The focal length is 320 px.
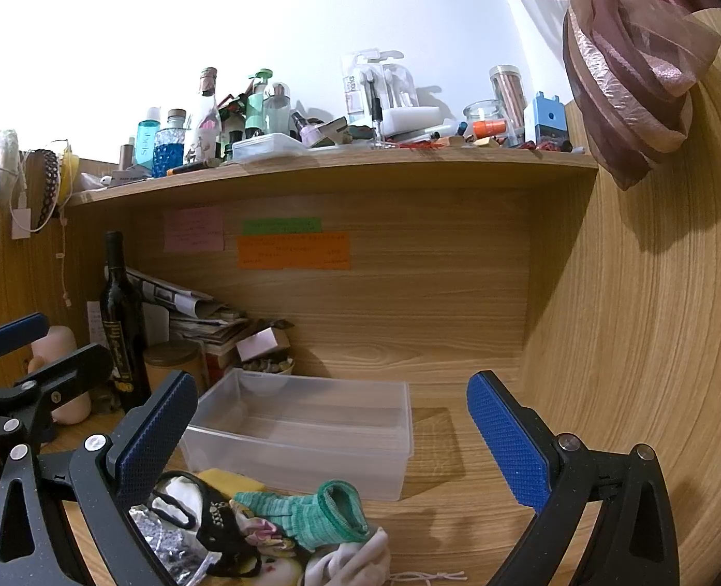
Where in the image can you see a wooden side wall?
[651, 331]

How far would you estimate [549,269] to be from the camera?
41.9cm

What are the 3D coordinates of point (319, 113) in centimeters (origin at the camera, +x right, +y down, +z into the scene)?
(-6.7, -31.7, 49.9)

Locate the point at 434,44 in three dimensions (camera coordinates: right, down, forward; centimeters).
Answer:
(15.0, -45.7, 45.1)

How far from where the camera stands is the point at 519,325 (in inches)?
20.32

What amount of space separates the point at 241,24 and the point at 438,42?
415 millimetres

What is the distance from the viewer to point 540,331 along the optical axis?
450mm

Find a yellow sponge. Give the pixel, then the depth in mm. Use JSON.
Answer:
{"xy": [226, 481], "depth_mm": 254}

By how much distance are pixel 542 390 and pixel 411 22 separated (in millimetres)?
687

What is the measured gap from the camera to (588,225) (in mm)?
303

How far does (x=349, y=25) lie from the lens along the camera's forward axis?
1.498 feet

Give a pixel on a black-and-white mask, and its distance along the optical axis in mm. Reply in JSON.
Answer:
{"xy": [200, 512], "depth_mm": 193}

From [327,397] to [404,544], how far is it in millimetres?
238

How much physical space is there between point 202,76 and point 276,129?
0.459ft

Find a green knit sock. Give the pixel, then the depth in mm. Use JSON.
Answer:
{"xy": [319, 509], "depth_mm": 197}

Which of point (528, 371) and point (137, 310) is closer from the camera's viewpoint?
point (137, 310)

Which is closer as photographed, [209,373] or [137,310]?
[137,310]

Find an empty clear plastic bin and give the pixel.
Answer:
(304, 424)

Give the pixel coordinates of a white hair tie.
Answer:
[423, 582]

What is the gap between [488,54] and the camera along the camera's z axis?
0.442 m

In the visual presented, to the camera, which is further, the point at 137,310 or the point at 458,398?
the point at 458,398

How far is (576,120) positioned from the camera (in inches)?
11.15

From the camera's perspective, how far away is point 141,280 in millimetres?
435
